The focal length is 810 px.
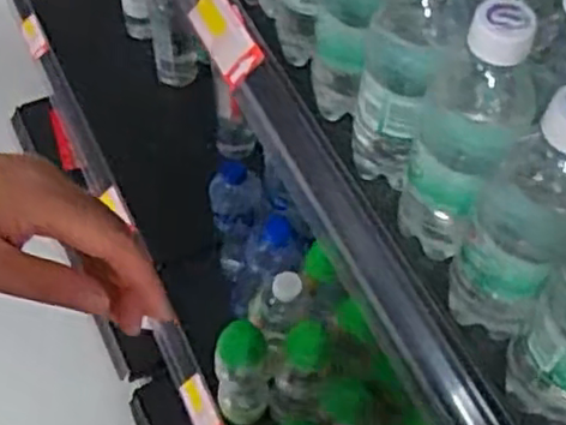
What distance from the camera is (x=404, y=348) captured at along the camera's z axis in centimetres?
53.8

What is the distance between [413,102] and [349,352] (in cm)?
51.9

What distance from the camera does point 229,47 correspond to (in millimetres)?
665

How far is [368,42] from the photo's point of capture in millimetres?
512

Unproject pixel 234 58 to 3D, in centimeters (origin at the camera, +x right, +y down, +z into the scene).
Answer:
(-3.9, -12.5, 65.8)

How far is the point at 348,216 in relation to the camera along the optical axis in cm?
57.0

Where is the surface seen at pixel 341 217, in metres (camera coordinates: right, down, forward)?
(0.041, 0.004, 0.575)

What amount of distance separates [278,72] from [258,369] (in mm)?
427

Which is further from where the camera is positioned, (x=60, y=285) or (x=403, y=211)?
(x=403, y=211)

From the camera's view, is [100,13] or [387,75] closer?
[387,75]

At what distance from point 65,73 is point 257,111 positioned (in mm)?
1077

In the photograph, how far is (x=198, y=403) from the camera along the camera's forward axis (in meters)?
1.089

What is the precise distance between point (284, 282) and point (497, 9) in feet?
1.910

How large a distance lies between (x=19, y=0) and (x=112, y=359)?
2.433ft

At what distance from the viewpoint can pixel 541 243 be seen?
0.433 m

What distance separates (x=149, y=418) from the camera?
4.788ft

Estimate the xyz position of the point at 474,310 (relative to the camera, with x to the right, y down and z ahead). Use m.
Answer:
(0.115, 0.059, 0.487)

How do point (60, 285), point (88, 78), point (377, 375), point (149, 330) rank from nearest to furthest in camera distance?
point (60, 285) < point (377, 375) < point (149, 330) < point (88, 78)

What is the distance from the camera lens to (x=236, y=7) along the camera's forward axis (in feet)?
2.183

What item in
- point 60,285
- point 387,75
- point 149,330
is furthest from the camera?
point 149,330

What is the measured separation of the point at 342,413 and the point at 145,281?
53.7 cm

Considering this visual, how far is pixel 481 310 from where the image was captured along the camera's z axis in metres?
0.484
